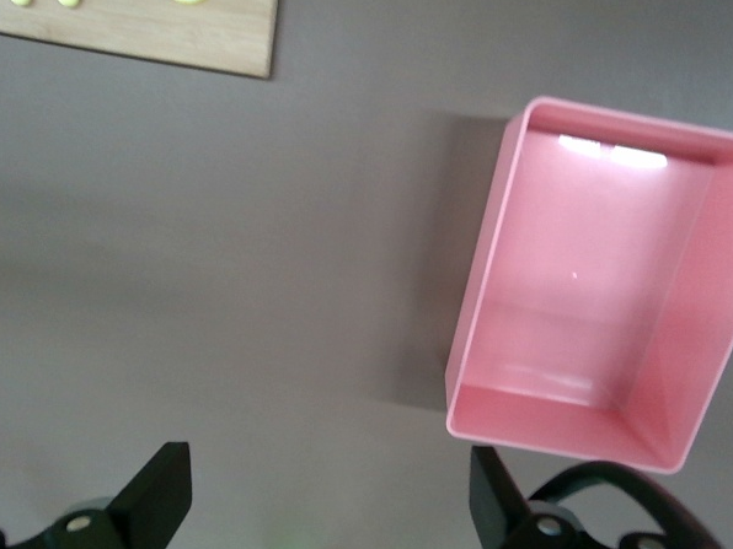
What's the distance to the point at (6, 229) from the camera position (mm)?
around 534 millimetres
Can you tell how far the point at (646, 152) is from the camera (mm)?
around 484 millimetres
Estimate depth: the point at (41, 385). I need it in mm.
around 582 millimetres
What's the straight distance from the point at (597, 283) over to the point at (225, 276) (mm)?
around 413 millimetres
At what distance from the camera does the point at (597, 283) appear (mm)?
around 521 millimetres
